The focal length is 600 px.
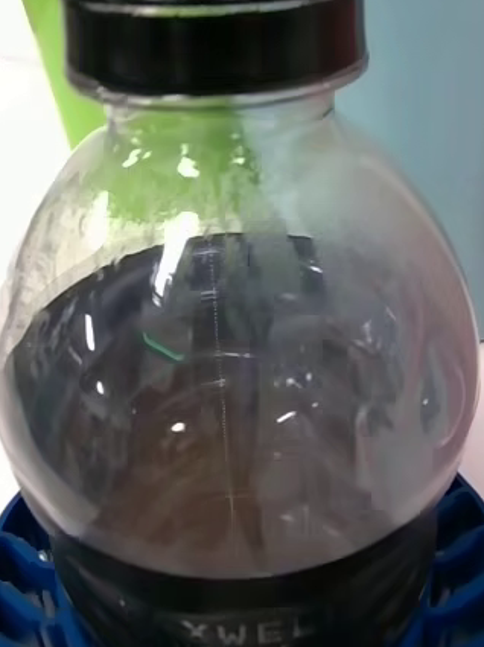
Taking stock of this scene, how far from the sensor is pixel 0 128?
49.7 cm

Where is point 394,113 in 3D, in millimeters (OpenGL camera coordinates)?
(50, 69, -190)

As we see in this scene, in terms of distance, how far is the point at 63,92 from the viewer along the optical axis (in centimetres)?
33.0

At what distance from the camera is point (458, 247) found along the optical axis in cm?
21.9

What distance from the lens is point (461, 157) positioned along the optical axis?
194 millimetres

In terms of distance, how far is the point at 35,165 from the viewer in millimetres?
432

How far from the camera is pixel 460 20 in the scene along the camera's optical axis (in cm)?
16.5

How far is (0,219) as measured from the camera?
37.6 cm

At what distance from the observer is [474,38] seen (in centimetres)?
16.8

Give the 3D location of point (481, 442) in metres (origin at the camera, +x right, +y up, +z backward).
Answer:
(0.085, -0.042, -0.216)

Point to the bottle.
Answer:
[233,388]
